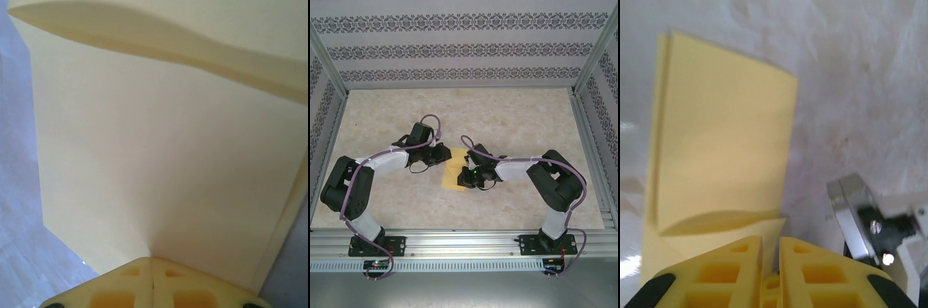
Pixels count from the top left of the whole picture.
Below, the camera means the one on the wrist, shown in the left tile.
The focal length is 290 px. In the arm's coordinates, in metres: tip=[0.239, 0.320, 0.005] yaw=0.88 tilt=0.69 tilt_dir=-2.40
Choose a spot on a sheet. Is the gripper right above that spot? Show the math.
Sheet: at (176, 154)
Spot straight below the gripper: (156, 272)
Error right in the image ≈ 0.009 m
Error up in the image ≈ 0.042 m
Image right, in the arm's axes = (cos(yaw), sin(yaw)) = (cos(0.88), sin(0.88)) = (0.637, 0.771)
Image up, in the arm's axes = (-sin(yaw), cos(yaw)) = (-0.771, 0.637)
Move = error right × image right + error up × image up = 0.009 × (0.637, 0.771) + 0.042 × (-0.771, 0.637) = (-0.027, 0.034) m
Goal = tip + move = (0.239, 0.320) + (-0.027, 0.034) = (0.212, 0.354) m
Length of the move = √((-0.027)² + 0.034²) = 0.043 m
Lined up (within 0.02 m)? 0.043 ≥ 0.02, so no
